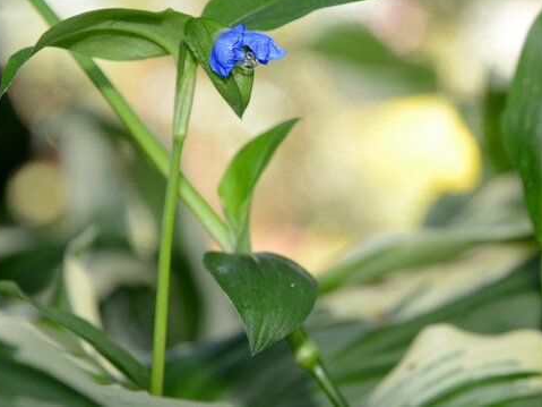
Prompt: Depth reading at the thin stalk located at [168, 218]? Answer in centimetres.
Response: 30.7 cm

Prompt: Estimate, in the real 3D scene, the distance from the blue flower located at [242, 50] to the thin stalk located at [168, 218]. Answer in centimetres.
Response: 4.1 cm

